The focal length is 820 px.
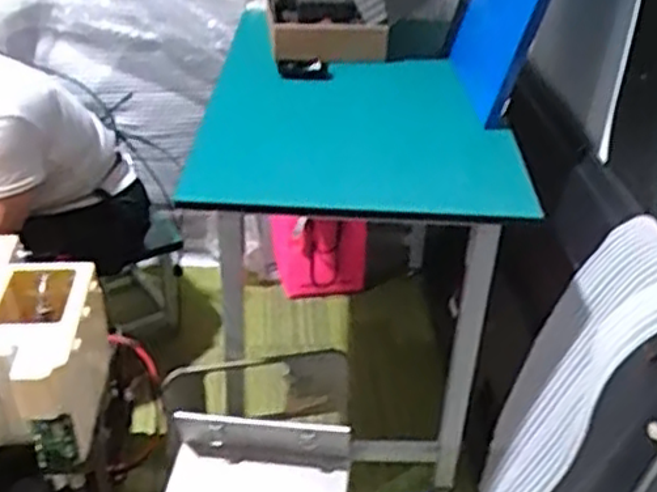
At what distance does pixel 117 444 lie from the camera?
1683mm

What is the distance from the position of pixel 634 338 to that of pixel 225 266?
0.679 meters

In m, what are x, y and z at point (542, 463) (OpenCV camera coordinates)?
(0.381, 0.388, 1.450)

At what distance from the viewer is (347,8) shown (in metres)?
2.008

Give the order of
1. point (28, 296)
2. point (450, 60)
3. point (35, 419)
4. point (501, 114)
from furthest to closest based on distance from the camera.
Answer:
point (450, 60), point (501, 114), point (28, 296), point (35, 419)

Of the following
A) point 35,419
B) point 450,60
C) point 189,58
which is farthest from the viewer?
point 189,58

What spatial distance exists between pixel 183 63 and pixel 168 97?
113 millimetres

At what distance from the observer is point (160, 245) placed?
1.931 meters

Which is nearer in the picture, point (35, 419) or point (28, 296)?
point (35, 419)

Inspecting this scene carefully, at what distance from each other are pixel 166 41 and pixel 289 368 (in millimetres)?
863

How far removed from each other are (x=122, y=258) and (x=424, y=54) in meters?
0.834

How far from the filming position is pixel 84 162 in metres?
1.703

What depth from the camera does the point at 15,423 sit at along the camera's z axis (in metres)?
1.229

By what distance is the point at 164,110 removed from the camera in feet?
7.028

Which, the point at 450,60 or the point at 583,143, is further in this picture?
the point at 450,60

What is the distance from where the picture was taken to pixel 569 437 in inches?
54.57

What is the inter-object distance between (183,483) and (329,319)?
3.158ft

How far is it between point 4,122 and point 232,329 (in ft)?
1.824

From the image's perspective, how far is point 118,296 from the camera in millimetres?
2235

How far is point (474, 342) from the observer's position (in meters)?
1.496

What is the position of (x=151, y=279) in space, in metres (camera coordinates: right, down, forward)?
(-0.504, 0.095, 2.363)

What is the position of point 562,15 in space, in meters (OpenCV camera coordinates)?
(0.429, -0.425, 1.502)

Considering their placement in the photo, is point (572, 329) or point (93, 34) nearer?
point (572, 329)
